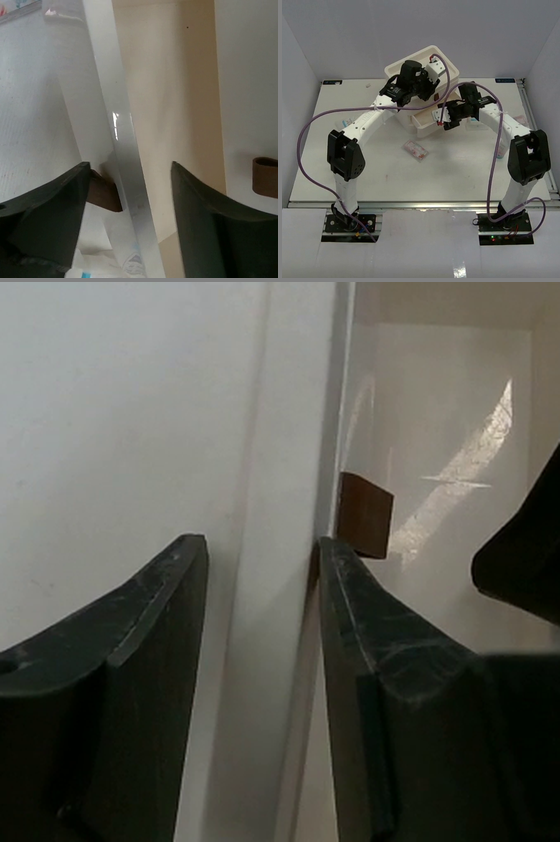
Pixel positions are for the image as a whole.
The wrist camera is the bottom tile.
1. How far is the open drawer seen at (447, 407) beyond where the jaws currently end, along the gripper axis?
Still 14.5 cm.
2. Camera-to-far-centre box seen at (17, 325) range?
The depth is 18.0 cm.
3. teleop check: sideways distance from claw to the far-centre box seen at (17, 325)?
It comes to 7.0 cm to the left.
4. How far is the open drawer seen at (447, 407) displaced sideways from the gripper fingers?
Something like 8.3 cm to the right.
